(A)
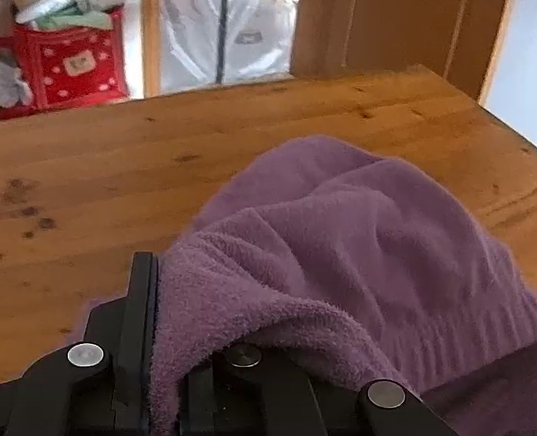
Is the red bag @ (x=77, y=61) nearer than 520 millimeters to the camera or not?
no
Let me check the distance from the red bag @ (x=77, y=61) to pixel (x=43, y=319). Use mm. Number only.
933
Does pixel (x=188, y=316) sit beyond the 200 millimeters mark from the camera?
no
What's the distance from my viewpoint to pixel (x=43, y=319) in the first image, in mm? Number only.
239
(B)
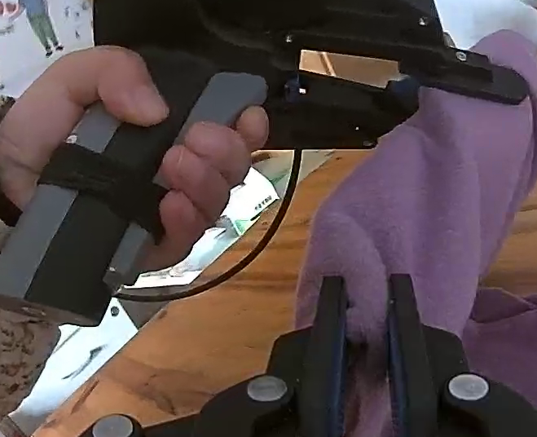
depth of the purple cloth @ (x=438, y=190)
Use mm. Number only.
162
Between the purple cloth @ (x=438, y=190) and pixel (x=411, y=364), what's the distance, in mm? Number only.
88
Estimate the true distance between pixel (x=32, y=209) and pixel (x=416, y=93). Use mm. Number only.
169
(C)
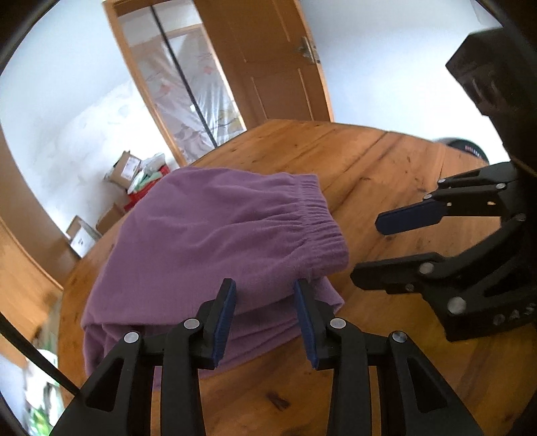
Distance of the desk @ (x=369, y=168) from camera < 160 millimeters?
no
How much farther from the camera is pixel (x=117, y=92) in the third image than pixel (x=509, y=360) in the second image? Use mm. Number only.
570
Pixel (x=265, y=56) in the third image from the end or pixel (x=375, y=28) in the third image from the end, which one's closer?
pixel (x=375, y=28) in the third image from the end
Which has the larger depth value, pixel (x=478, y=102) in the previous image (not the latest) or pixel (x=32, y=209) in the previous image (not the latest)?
pixel (x=478, y=102) in the previous image (not the latest)
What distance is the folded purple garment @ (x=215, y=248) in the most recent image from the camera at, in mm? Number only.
175
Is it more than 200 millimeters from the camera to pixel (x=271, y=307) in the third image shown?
no
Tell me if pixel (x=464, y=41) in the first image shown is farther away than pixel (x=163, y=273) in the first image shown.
yes
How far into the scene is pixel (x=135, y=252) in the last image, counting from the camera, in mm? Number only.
179
